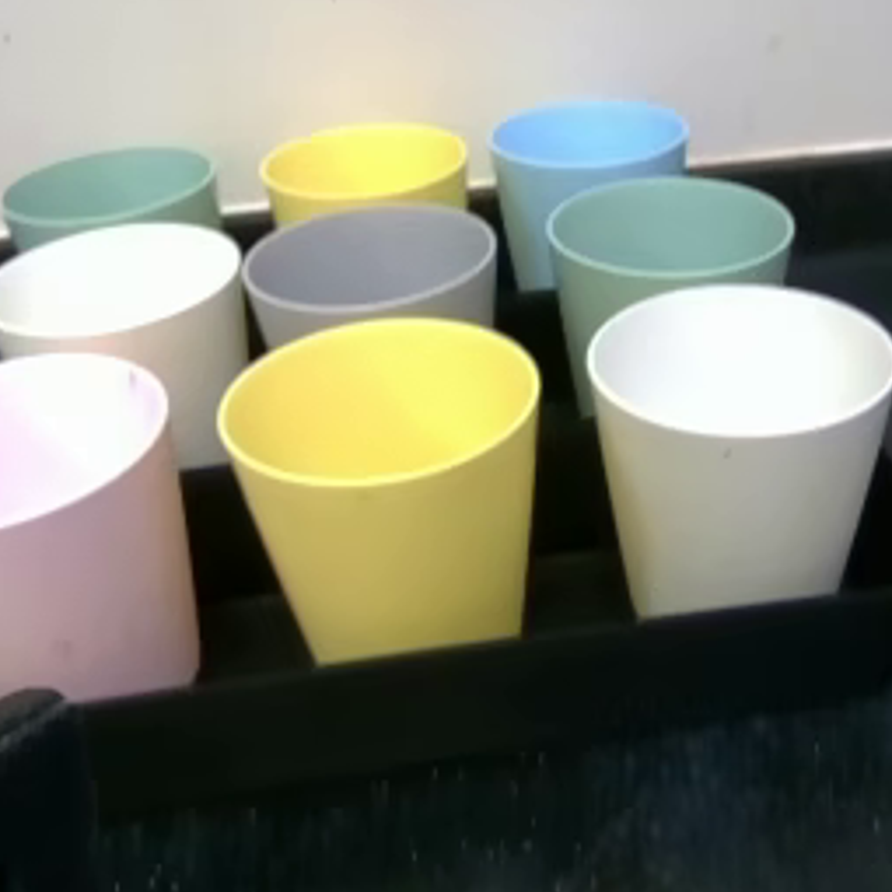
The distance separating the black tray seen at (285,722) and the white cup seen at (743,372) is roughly 145 mm.
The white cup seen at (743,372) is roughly 64 mm across.
